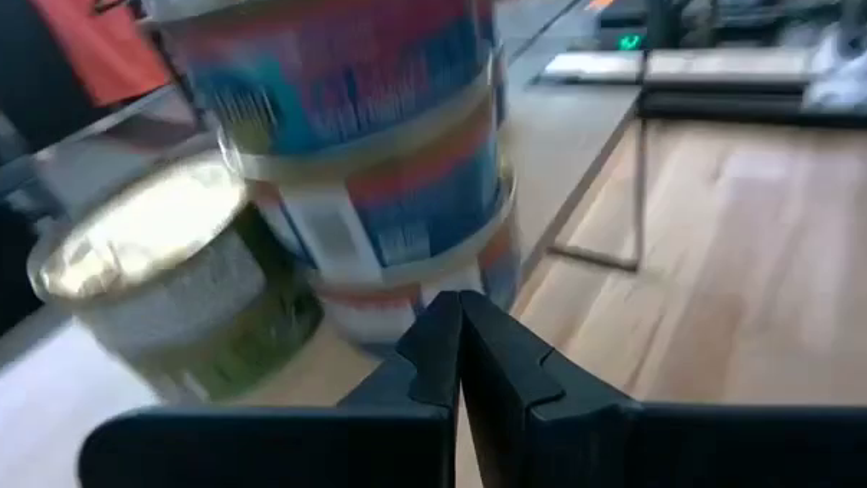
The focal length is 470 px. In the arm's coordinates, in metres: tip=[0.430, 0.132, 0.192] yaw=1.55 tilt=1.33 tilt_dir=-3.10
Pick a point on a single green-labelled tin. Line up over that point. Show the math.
Single green-labelled tin: at (173, 294)
Spot straight below the gripper: below the image
Offset right in the image ≈ -0.090 m
Offset up in the image ≈ 0.029 m
Image right, in the arm's axes = (cos(yaw), sin(yaw)) = (cos(1.55), sin(1.55)) = (0.021, 1.000)
Image up, in the arm's axes = (-sin(yaw), cos(yaw)) = (-1.000, 0.021)
Move = offset right × image right + offset up × image up = -0.090 × (0.021, 1.000) + 0.029 × (-1.000, 0.021) = (-0.031, -0.089) m
Goal = tip + move = (0.430, 0.132) + (-0.031, -0.089) = (0.399, 0.043) m
Length of the move = √((-0.031)² + (-0.089)²) = 0.094 m
Lined up already (within 0.02 m)? 0.094 ≥ 0.02, so no
